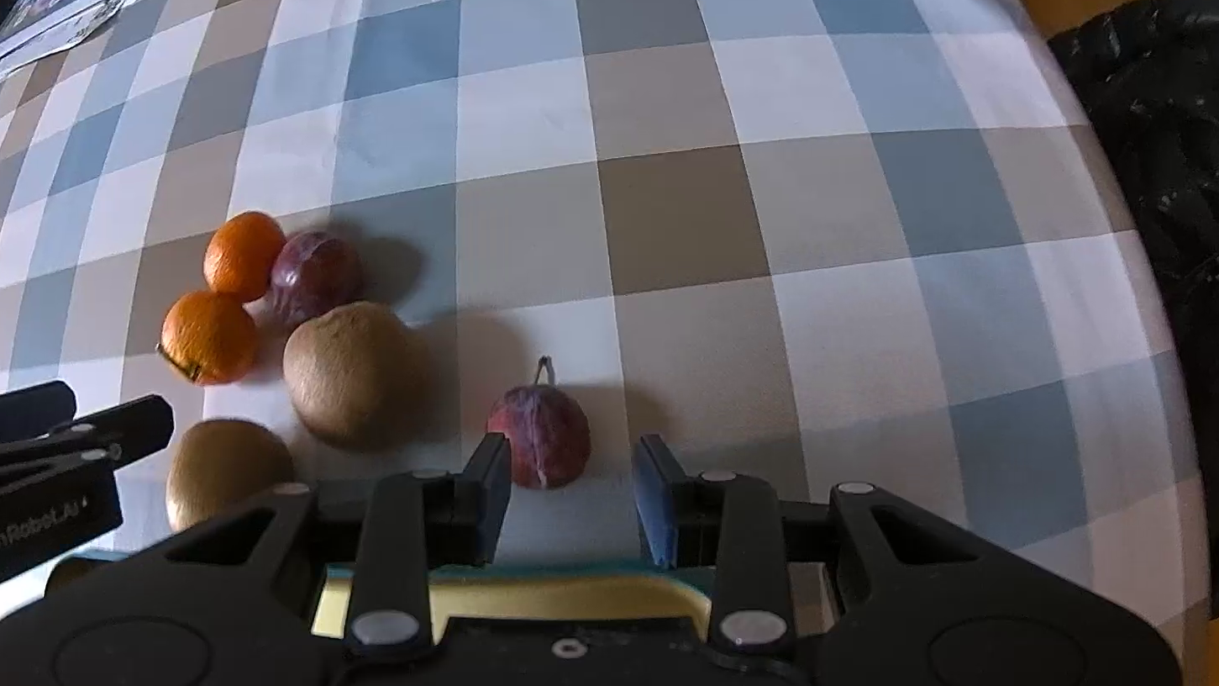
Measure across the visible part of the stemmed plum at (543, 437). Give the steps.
Actual size ≈ 3.6 cm
Opposite edges: (518, 387), (566, 483)
Size in the image = √((566 − 518)² + (483 − 387)²) = 107 px
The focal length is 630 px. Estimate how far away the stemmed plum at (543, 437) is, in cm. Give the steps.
Distance from the camera = focal length × actual size ÷ size in the image = 630 × 3.6 ÷ 107 = 21.2 cm
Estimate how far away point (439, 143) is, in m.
0.286
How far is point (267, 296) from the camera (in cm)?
26.3
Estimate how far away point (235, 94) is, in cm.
32.3
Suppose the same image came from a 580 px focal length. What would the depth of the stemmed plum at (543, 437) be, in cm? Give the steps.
Distance from the camera = focal length × actual size ÷ size in the image = 580 × 3.6 ÷ 107 = 19.5 cm
